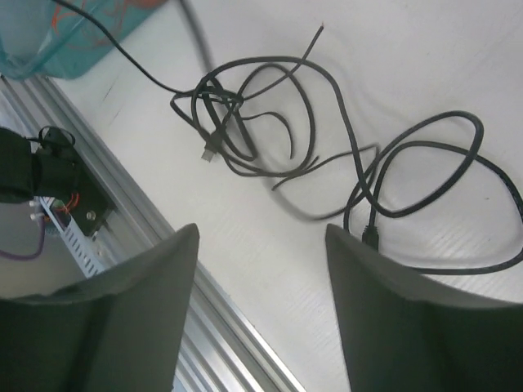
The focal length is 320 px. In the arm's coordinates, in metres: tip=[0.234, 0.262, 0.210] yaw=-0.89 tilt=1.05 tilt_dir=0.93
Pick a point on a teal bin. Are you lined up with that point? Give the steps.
Teal bin: pixel (73, 44)
Where the gripper would land, going straight down: (338, 237)
Gap right in the image ~ -0.332 m
Gap up in the image ~ 0.262 m
Image right, in the arm's axes = (cos(yaw), sin(yaw)) = (cos(-0.89), sin(-0.89)) = (0.629, -0.777)
Image up, in the arm's axes = (-sin(yaw), cos(yaw)) = (0.777, 0.629)
Move = gap right * image right + gap up * image up = -0.332 * (0.629, -0.777) + 0.262 * (0.777, 0.629) = (-0.005, 0.423) m
Goal = tip + move = (0.234, 0.262) + (-0.005, 0.423) = (0.229, 0.685) m
Length of the move = sqrt((-0.005)**2 + 0.423**2) = 0.423 m
Lined up (within 0.02 m)? 0.423 >= 0.02, so no
